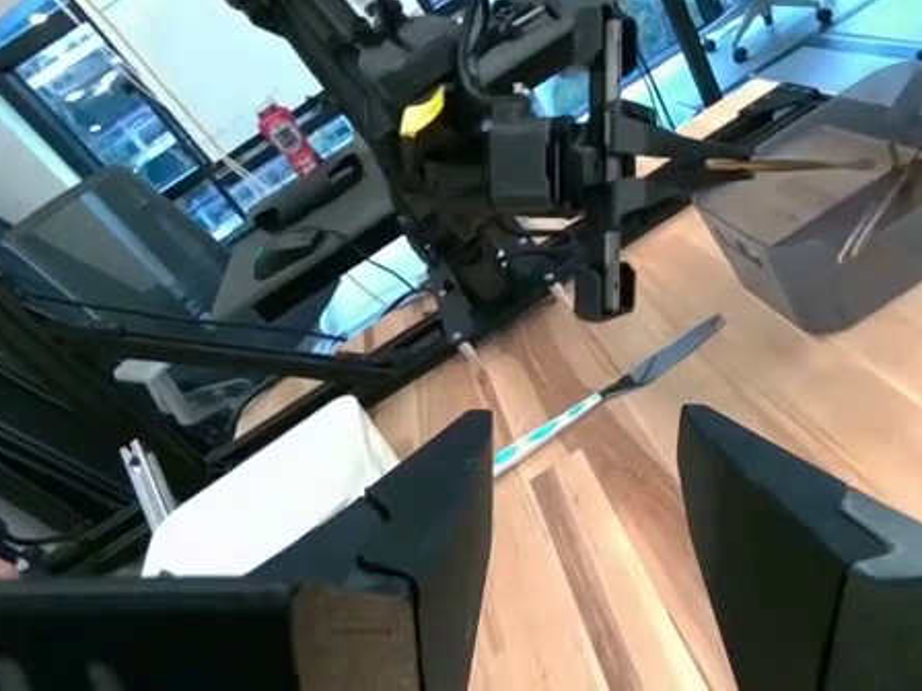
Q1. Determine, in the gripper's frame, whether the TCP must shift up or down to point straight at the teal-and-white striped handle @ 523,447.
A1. down

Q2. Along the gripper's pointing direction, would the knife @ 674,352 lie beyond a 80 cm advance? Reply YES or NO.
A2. NO

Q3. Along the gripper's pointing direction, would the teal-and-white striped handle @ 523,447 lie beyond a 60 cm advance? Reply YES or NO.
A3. NO

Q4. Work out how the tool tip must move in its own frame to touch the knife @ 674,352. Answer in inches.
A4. 4.0 in to the right; 5.7 in down; 14.7 in forward

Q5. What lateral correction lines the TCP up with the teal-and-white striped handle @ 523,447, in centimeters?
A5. 1.3 cm to the left

